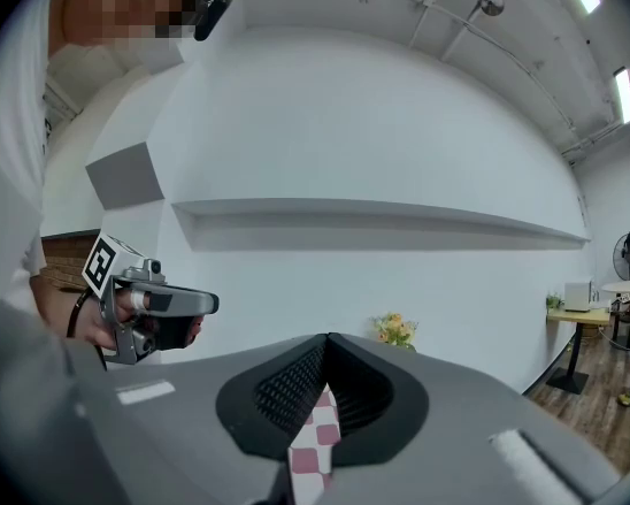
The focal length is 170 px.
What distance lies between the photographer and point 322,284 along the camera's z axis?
68.0cm

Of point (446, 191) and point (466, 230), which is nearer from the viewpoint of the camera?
point (446, 191)

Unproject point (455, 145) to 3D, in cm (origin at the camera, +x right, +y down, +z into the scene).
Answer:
(70.1, -55.0, 63.0)

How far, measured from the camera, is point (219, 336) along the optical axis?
0.642 meters

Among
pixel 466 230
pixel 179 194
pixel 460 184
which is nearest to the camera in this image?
pixel 179 194

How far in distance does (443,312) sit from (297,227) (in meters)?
0.784

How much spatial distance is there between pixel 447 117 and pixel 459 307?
3.442ft

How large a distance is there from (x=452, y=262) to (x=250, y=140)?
3.440ft

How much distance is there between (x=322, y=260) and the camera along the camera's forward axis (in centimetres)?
69.3

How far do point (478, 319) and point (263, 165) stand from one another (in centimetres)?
126.2

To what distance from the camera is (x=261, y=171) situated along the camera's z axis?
1.833 feet

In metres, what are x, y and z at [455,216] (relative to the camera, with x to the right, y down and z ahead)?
(0.670, -0.173, 0.668)

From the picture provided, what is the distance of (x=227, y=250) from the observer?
68.8 centimetres

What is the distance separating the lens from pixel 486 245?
728 mm

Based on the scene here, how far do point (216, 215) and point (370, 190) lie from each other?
2.074 feet

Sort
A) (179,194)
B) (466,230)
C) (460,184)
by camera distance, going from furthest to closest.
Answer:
(466,230)
(460,184)
(179,194)

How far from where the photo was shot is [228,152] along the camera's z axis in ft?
1.859

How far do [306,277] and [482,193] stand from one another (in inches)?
36.37

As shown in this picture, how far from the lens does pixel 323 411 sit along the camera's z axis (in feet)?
1.619

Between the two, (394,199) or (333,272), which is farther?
(333,272)

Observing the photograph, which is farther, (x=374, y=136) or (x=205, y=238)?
(x=205, y=238)

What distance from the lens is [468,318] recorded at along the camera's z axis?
67.3 cm

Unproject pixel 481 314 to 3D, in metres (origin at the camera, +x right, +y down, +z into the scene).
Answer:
(0.899, 0.348, 0.676)
